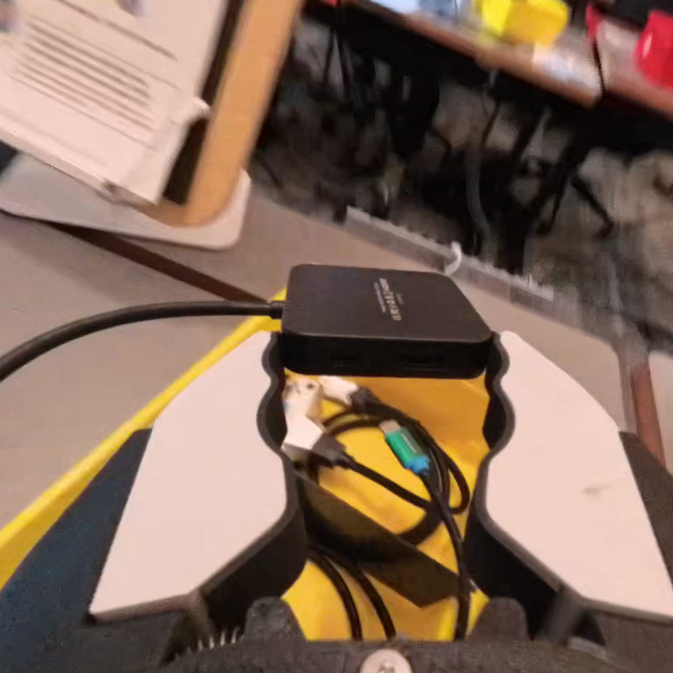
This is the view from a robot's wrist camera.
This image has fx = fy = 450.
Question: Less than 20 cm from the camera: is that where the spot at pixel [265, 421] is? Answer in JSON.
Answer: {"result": true}

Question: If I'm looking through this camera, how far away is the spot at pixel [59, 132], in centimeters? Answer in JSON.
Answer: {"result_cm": 37.1}

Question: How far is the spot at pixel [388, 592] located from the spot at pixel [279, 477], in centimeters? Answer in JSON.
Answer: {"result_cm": 26.9}

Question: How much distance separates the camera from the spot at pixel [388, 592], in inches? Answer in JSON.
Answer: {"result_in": 11.7}

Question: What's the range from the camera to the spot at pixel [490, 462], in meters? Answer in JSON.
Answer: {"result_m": 0.079}

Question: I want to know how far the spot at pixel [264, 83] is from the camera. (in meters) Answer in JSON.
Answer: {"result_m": 0.335}

